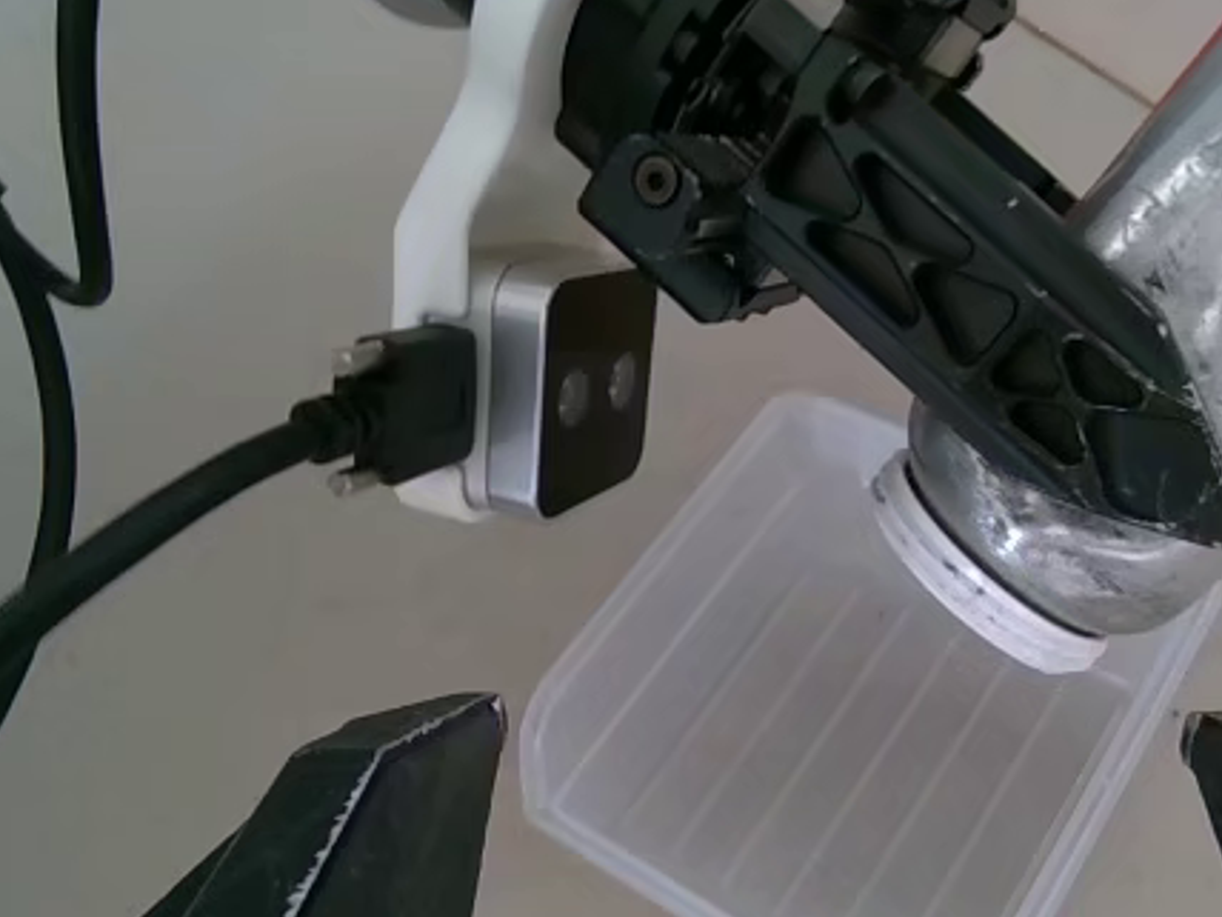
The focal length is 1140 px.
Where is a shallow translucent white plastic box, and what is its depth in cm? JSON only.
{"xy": [775, 738], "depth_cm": 25.1}
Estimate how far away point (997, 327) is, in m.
0.130
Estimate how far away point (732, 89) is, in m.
0.140
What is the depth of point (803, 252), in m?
0.136
